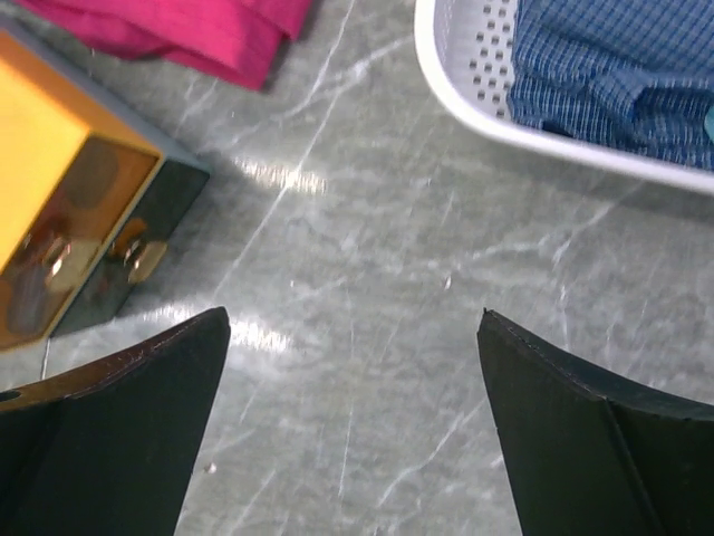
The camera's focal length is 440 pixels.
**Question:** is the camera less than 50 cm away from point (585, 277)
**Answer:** yes

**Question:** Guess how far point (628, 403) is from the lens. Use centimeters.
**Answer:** 7.2 cm from the camera.

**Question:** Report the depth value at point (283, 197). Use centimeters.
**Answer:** I'd estimate 36.5 cm.

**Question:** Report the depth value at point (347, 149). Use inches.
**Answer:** It's about 14.1 in away.

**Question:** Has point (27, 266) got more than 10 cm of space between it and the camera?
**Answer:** yes

